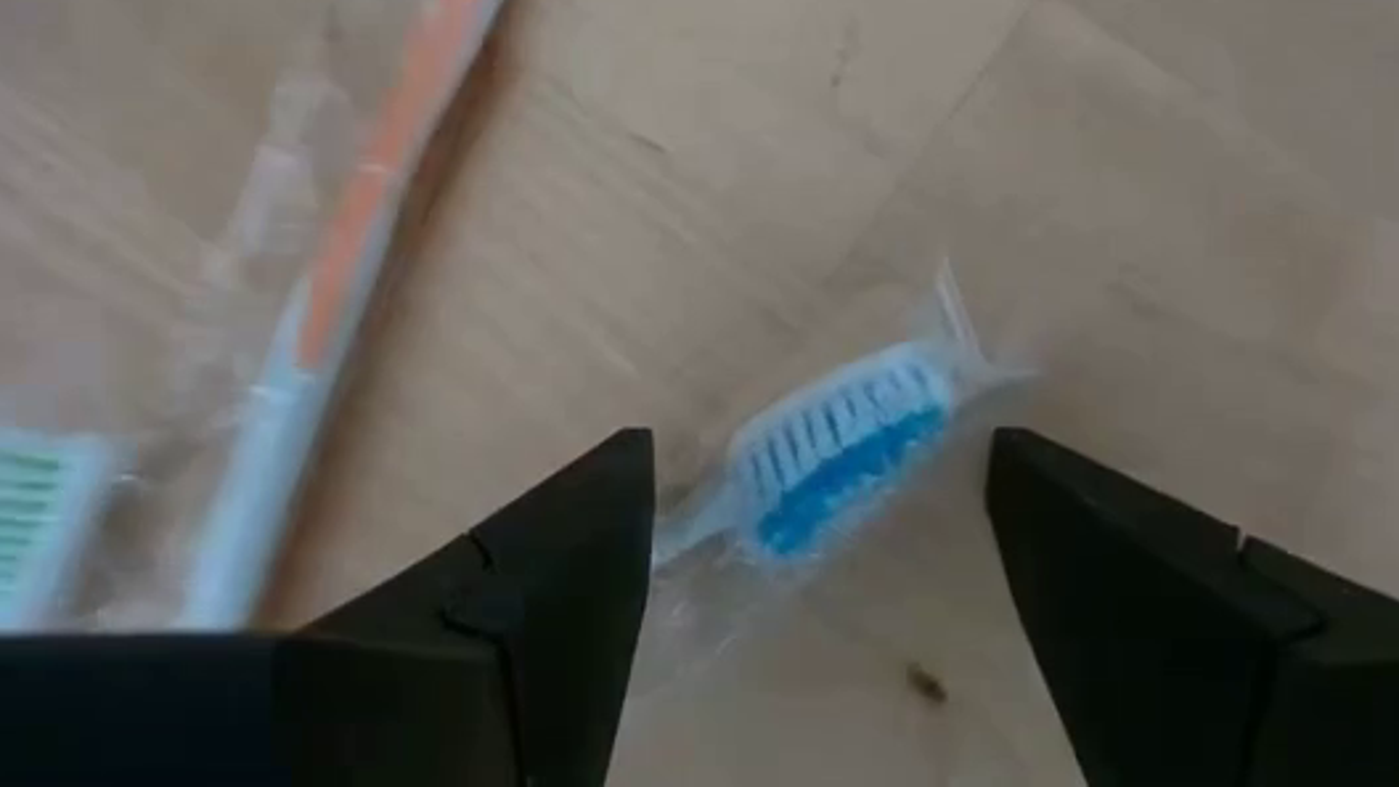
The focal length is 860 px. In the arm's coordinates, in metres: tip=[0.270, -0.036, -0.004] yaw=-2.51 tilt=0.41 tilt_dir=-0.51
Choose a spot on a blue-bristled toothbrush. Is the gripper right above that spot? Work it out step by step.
Blue-bristled toothbrush: pixel (822, 451)
Where the gripper would land: (823, 459)
Error right in the image ≈ 0.001 m
Error up in the image ≈ 0.001 m
Image right, in the arm's axes = (cos(yaw), sin(yaw)) = (cos(-2.51), sin(-2.51)) = (-0.807, -0.590)
Image up, in the arm's axes = (-sin(yaw), cos(yaw)) = (0.590, -0.807)
Move = error right * image right + error up * image up = 0.001 * (-0.807, -0.590) + 0.001 * (0.590, -0.807) = (0.000, -0.001) m
New position = tip + move = (0.270, -0.036) + (0.000, -0.001) = (0.270, -0.037) m
Length of the move = sqrt(0.000^2 + (-0.001)^2) = 0.001 m
Lined up (within 0.02 m)? 0.001 < 0.02, so yes
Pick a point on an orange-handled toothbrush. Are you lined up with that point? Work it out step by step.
Orange-handled toothbrush: pixel (380, 149)
Where the gripper would land: (823, 459)
Error right in the image ≈ -0.063 m
Error up in the image ≈ 0.041 m
Image right, in the arm's axes = (cos(yaw), sin(yaw)) = (cos(-2.51), sin(-2.51)) = (-0.807, -0.590)
Image up, in the arm's axes = (-sin(yaw), cos(yaw)) = (0.590, -0.807)
Move = error right * image right + error up * image up = -0.063 * (-0.807, -0.590) + 0.041 * (0.590, -0.807) = (0.075, 0.004) m
New position = tip + move = (0.270, -0.036) + (0.075, 0.004) = (0.345, -0.032) m
Length of the move = sqrt(0.075^2 + 0.004^2) = 0.075 m
Lined up (within 0.02 m)? 0.075 >= 0.02, so no
